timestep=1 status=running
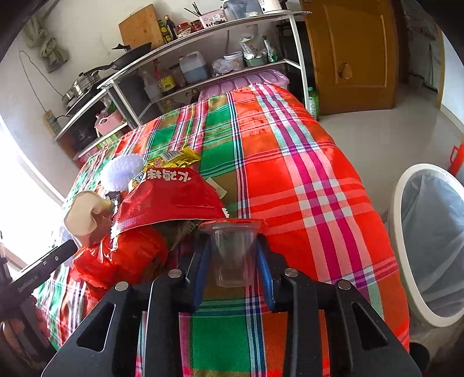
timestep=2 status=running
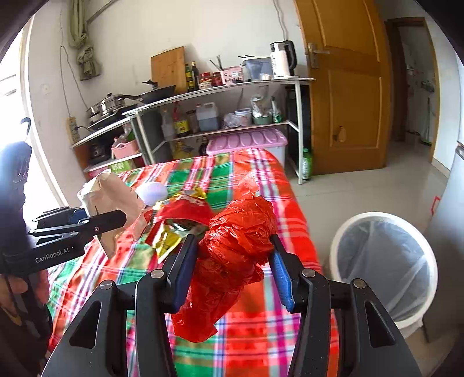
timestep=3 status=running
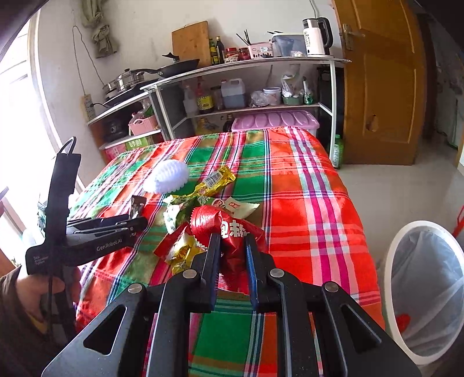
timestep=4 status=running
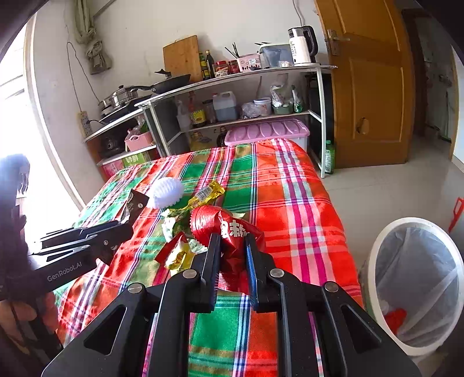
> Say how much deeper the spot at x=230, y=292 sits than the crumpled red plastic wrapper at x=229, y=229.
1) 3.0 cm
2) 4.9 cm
2
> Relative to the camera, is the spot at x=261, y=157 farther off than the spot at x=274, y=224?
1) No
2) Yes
2
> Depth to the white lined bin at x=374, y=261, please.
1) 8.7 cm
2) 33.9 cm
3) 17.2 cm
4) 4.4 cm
3
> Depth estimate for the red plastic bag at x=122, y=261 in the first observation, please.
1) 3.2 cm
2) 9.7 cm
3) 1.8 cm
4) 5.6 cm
2
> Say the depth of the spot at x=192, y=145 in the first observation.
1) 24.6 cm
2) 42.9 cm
1
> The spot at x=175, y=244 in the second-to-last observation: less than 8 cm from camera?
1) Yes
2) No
2
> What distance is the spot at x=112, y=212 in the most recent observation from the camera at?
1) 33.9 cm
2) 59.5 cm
1
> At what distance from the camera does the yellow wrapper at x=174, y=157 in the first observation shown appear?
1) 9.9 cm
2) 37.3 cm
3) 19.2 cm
3
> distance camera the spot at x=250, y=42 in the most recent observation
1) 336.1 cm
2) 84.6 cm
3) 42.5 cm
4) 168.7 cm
2
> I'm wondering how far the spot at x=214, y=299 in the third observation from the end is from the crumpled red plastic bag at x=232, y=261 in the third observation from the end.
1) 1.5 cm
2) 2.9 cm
2
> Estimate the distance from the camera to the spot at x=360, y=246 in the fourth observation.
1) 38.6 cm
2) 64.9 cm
2
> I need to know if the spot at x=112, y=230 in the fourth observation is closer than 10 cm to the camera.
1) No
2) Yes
1
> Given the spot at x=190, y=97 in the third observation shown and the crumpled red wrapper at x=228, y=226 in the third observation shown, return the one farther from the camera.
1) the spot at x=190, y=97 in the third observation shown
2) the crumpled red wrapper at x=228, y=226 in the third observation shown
1
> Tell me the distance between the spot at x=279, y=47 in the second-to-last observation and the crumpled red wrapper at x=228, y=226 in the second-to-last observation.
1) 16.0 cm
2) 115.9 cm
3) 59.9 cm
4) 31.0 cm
2
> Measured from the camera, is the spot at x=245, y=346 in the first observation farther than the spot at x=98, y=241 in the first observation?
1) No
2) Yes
1
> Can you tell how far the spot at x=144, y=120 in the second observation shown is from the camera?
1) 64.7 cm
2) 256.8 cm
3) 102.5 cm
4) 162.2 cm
3
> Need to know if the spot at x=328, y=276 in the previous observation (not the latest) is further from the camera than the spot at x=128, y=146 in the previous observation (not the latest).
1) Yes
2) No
2
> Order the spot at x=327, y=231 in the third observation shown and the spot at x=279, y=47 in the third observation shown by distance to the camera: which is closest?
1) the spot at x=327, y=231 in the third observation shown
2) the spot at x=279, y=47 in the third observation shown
1
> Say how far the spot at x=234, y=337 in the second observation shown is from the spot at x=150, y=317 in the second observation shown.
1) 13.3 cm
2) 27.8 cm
1
